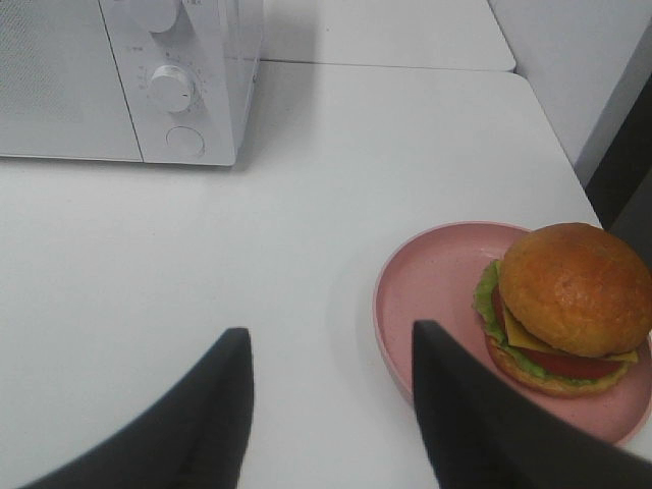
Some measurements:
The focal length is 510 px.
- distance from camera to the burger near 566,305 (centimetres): 32.0
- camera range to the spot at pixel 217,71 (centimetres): 44.0
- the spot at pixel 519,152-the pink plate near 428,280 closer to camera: pink plate near 428,280
